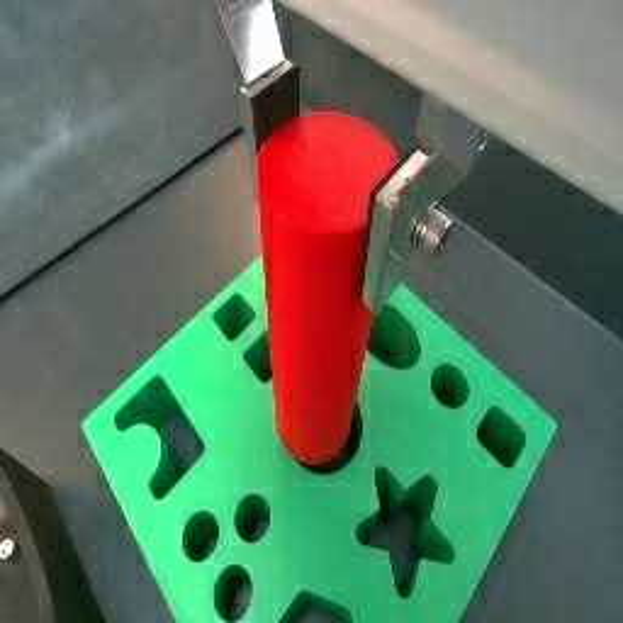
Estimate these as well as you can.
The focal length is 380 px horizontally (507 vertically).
Prompt: Can you measure the spot at pixel (448, 317) to the spot at pixel (490, 45)?
A: 11.9 inches
B: 24.0 inches
C: 34.1 inches
D: 16.9 inches
Response: A: 11.9 inches

Prompt: Which is nearer in depth, the spot at pixel (490, 45) or the spot at pixel (448, 317)?
A: the spot at pixel (490, 45)
B: the spot at pixel (448, 317)
Response: A: the spot at pixel (490, 45)

Prompt: Need to know how much deeper the spot at pixel (446, 285) is than the spot at pixel (295, 590).
A: 3.2 inches
B: 6.2 inches
C: 11.7 inches
Response: B: 6.2 inches

Prompt: If you measured from the camera, would the spot at pixel (580, 419) or the spot at pixel (341, 568) be closer?
A: the spot at pixel (580, 419)
B: the spot at pixel (341, 568)
Response: B: the spot at pixel (341, 568)

Prompt: Could you tell me how far apart the spot at pixel (247, 592) and the spot at pixel (446, 285) really are?
A: 21.7 inches
B: 10.3 inches
Response: B: 10.3 inches

Prompt: From where this photo was taken, how far away is the spot at pixel (247, 592)?
A: 9.6 inches
B: 13.9 inches
C: 20.1 inches
Response: A: 9.6 inches

Prompt: The spot at pixel (295, 590) is how far from the spot at pixel (341, 568)?
A: 6.9 inches
B: 1.1 inches
C: 3.7 inches
D: 2.0 inches
Response: B: 1.1 inches

